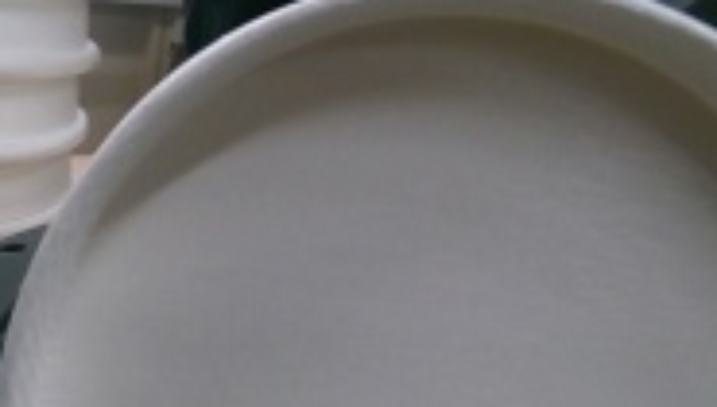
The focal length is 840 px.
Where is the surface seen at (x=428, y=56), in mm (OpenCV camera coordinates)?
(6, -13, 76)

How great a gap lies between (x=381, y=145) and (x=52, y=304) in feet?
0.107

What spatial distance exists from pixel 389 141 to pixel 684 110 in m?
0.026

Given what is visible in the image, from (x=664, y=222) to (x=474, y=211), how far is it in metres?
0.017

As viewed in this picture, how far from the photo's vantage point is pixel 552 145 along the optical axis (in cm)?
7.8

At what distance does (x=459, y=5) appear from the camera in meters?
0.074

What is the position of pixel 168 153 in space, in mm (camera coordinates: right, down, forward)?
(-17, -4, 74)

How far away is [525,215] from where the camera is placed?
78mm

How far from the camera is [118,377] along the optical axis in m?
0.073

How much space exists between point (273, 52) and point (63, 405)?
1.42 inches

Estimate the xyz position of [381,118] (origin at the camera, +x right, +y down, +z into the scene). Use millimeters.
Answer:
(2, -8, 77)

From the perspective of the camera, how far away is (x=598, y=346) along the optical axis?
0.077 metres

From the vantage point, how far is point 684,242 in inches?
3.09

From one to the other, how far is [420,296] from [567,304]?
1.3 centimetres

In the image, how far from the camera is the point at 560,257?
0.077 metres

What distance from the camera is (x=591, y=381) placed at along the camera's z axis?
0.076 m

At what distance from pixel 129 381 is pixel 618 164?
0.048 meters

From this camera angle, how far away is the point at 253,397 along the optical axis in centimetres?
7.4
